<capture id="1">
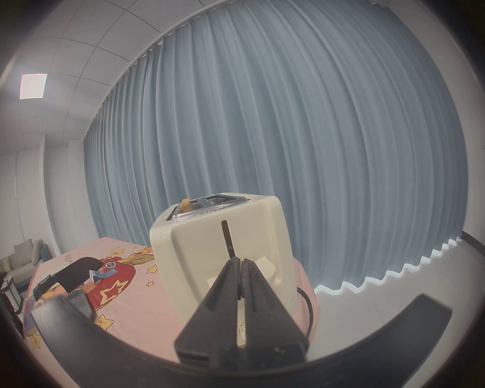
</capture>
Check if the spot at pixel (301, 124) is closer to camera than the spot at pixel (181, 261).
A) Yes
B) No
B)

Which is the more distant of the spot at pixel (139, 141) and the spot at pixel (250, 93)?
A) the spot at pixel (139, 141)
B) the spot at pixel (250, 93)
A)

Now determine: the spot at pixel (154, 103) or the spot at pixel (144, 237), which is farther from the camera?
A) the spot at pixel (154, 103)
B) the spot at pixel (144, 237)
B)

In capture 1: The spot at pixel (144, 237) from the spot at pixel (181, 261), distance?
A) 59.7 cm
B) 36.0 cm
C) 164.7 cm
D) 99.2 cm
C)

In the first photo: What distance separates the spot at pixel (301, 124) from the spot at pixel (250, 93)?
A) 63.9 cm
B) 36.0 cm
B)

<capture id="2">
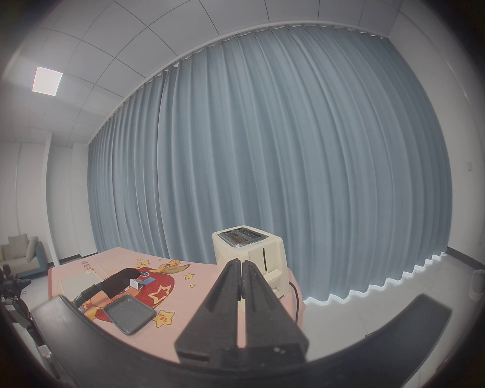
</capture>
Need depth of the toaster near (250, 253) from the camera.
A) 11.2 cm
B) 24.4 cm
B)

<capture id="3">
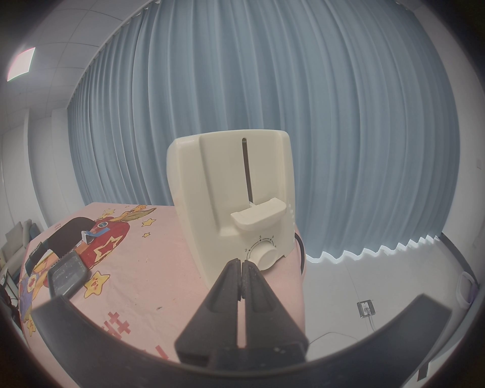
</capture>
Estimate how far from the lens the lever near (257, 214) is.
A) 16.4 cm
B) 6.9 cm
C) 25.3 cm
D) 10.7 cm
D)

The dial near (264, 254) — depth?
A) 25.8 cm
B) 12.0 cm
B)

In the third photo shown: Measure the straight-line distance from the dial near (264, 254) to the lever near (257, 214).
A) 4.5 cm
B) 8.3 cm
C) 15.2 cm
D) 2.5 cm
A)

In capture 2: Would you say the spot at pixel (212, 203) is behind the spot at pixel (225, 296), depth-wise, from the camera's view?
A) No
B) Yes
B)

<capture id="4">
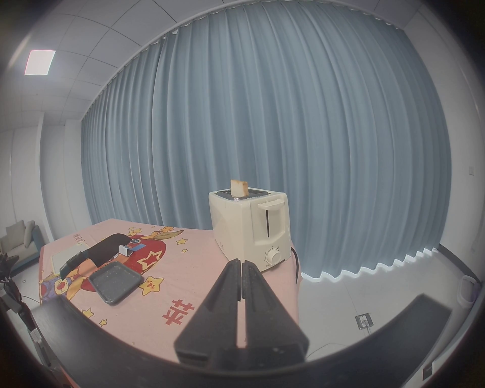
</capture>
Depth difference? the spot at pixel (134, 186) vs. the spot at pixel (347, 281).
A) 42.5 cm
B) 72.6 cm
A)

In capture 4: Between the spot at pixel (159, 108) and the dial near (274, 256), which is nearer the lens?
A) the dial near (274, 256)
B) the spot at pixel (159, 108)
A)

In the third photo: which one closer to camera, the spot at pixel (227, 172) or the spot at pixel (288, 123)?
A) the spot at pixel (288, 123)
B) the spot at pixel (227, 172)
B)

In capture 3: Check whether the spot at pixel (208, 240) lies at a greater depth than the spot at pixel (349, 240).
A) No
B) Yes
A)

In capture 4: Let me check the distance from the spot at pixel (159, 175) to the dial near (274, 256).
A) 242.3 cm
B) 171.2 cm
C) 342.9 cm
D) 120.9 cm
D)

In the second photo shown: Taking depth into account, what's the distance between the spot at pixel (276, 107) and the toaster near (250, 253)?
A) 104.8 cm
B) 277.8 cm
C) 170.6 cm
A)

